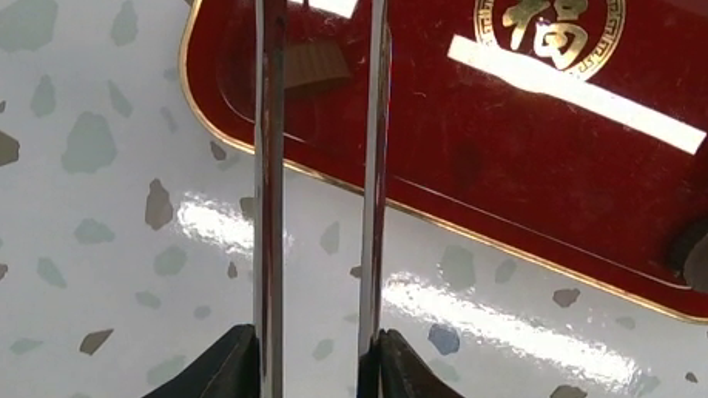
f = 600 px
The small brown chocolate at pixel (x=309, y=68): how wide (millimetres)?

Probably around 21 mm.

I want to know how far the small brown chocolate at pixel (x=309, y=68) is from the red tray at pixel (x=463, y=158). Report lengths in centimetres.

Roughly 7.0 cm.

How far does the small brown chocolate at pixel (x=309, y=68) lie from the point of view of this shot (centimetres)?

About 20.8 cm from the camera.

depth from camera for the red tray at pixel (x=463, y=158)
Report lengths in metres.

About 0.235 m.

